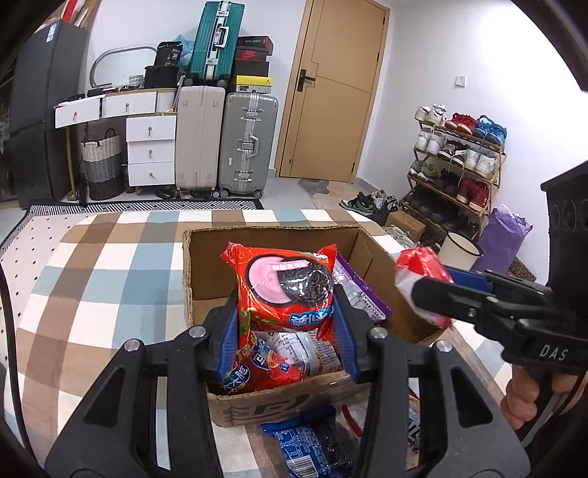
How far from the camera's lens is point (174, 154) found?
1.587 meters

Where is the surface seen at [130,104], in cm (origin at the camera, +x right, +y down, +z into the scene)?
(-118.2, -95.5, 118.9)

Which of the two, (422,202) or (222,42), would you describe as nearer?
(222,42)

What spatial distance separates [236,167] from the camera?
1800 millimetres

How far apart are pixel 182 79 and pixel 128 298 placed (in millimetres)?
1746

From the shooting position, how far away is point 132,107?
1.207 meters

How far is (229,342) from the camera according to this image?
7.9cm

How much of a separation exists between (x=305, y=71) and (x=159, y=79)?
1709 mm

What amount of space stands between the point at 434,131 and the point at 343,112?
1391 millimetres

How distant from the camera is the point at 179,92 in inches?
51.91

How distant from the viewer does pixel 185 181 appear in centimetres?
173.8

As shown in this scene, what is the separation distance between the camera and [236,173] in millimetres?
1828

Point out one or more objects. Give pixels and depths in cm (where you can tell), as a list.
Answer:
- open cardboard box (273, 235): 26.4 cm
- blue packet (312, 444)
- shoe rack (455, 172): 153.5 cm
- table stand suitcases (224, 140): 165.3 cm
- red Oreo packet (285, 282): 10.6 cm
- door (330, 92): 243.4 cm

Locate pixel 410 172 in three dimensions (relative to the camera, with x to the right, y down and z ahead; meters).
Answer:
(1.179, -0.568, 1.887)

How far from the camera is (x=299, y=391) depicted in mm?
117

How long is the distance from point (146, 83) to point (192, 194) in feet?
3.492

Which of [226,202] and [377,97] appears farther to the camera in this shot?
[377,97]

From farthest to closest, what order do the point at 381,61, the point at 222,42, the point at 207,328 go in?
the point at 381,61, the point at 222,42, the point at 207,328
